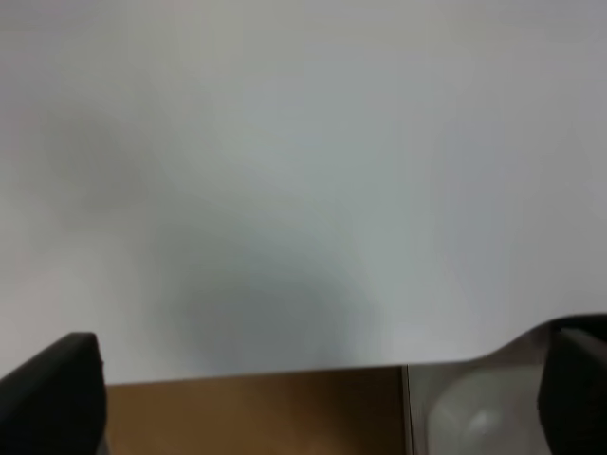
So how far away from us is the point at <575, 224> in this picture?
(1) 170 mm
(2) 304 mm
(2)
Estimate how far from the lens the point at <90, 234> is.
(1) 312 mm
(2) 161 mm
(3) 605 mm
(1)
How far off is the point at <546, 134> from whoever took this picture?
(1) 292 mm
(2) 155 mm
(1)
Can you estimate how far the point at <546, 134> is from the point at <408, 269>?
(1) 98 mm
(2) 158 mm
(1)
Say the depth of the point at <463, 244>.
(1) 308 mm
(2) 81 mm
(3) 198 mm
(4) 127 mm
(1)
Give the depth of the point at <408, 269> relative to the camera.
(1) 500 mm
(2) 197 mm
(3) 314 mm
(3)
